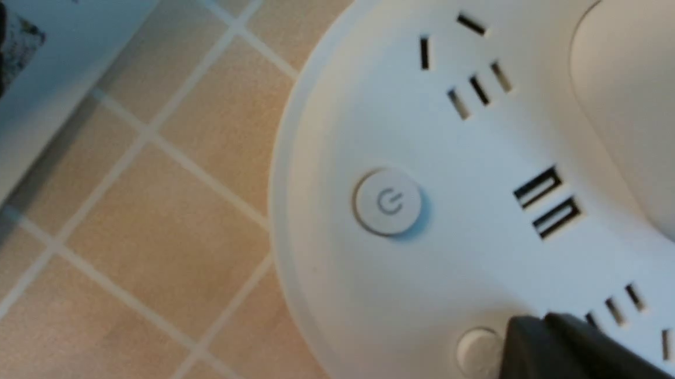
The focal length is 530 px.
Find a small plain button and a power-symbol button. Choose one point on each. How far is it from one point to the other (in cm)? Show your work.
Small plain button: pixel (479, 355), depth ≈ 11.6 cm
Power-symbol button: pixel (388, 202), depth ≈ 11.4 cm
Offset across the image ≈ 3.9 cm
Depth offset = 11.6 − 11.4 = 0.2 cm
Straight-line distance = √(offset across the image² + depth offset²) = √(3.9² + 0.2²) = 3.9 cm
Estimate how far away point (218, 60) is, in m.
0.139
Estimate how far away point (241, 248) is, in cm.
14.0
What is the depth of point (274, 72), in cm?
14.1
